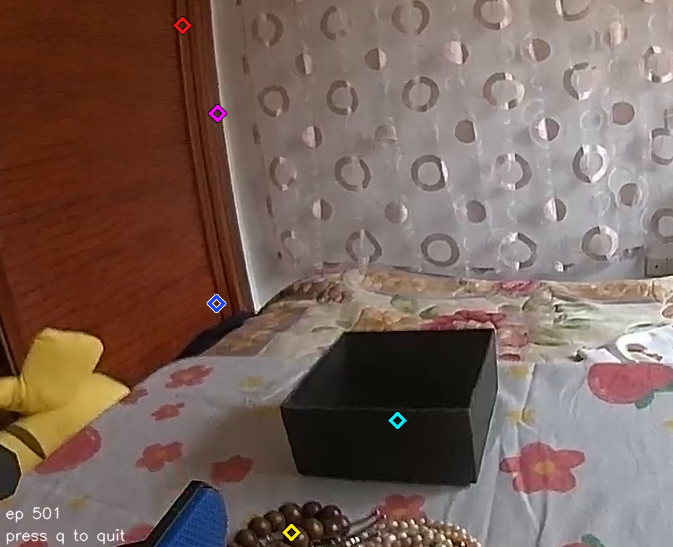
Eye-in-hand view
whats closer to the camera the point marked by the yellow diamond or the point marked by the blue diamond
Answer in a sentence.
Of the point marked by the yellow diamond and the point marked by the blue diamond, the one in front from the camera's view is the point marked by the yellow diamond.
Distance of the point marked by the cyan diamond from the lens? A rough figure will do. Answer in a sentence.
The point marked by the cyan diamond appears at a camera distance of 0.3 meters.
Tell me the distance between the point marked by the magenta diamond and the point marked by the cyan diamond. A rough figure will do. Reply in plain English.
Straight-line distance, the point marked by the magenta diamond to the point marked by the cyan diamond: 2.3 meters.
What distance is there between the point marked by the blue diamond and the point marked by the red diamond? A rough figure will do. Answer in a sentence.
The direct distance between the point marked by the blue diamond and the point marked by the red diamond works out to 0.8 meters.
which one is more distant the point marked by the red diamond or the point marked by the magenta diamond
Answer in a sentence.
Of the pair the point marked by the red diamond and the point marked by the magenta diamond, the one farther out is the point marked by the magenta diamond.
